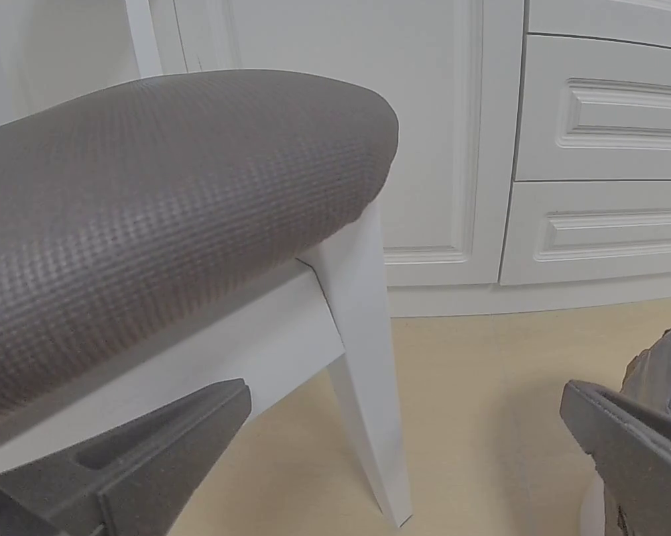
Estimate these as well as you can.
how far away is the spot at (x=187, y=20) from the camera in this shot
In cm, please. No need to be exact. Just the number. 33
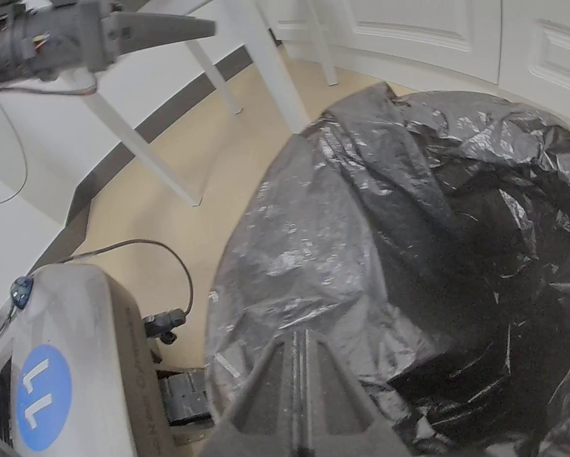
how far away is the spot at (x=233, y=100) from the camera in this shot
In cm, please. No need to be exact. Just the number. 75
